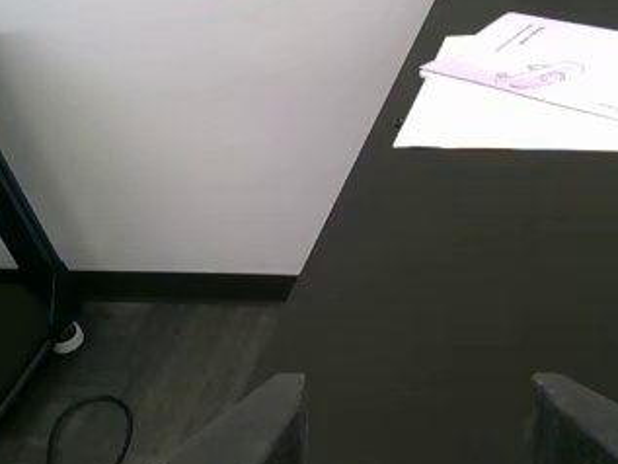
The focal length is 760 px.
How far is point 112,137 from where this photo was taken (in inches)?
62.39

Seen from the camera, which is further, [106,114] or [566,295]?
[106,114]

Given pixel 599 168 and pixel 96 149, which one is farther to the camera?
pixel 96 149

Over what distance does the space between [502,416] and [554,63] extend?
0.39 metres

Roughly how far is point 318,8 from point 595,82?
2.379ft

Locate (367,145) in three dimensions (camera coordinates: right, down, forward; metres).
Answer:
(0.047, -0.069, 0.615)

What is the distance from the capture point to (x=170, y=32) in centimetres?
137.9

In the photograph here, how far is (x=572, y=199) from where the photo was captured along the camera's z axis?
0.51 metres

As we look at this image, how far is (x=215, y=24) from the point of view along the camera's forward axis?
134.0cm

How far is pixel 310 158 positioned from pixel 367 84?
0.21m

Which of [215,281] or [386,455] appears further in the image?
[215,281]

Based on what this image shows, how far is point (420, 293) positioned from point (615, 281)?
4.52 inches

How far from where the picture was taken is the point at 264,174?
60.50 inches

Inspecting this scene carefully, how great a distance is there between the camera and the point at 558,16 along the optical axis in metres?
0.73

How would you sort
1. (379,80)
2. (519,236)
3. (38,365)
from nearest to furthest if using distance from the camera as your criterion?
(519,236) → (379,80) → (38,365)

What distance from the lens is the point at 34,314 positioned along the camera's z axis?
1829mm

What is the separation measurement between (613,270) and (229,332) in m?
1.39

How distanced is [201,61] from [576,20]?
0.82 meters

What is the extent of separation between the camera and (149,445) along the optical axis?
153.8cm

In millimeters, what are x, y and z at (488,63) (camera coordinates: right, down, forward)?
(161, -151, 685)

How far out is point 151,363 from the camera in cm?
173.3

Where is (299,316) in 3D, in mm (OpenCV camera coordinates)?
(-6, 53, 470)

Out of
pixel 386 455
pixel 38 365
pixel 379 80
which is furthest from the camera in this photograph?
pixel 38 365
